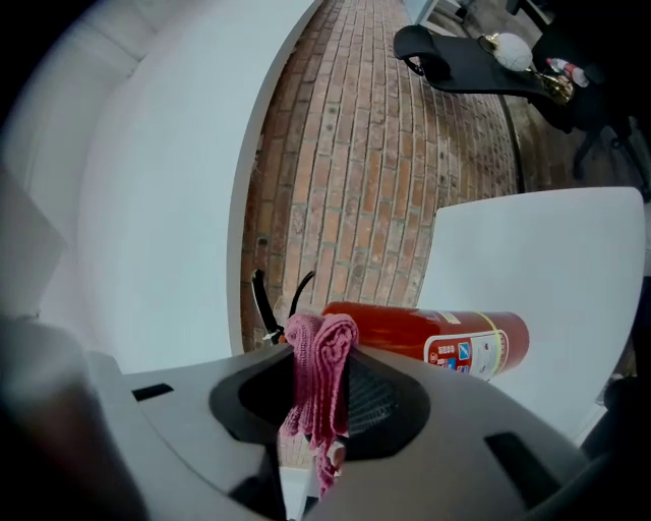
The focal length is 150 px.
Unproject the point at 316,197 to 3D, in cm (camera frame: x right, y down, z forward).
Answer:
(-1.5, -24.4, 49.6)

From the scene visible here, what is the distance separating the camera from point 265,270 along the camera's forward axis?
54.5 cm

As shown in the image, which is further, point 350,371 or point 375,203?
point 375,203

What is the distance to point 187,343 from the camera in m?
0.446

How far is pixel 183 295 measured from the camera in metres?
0.407

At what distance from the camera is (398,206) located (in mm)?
494

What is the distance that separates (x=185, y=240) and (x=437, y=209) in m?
0.881

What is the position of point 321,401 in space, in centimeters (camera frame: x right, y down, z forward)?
(0.1, 8.7, 8.3)

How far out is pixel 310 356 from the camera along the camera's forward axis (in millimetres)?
90

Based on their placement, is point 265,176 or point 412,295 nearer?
point 265,176

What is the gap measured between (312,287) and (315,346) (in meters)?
0.468

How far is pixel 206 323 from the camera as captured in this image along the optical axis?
16.86 inches

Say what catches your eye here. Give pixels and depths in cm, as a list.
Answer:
- cloth (319,356): 8.9 cm

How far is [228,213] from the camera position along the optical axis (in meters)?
0.366

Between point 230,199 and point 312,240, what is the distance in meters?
0.285

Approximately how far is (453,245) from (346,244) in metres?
0.360

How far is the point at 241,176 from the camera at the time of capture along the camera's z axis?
38.0 centimetres

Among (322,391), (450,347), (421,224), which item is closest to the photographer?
(322,391)
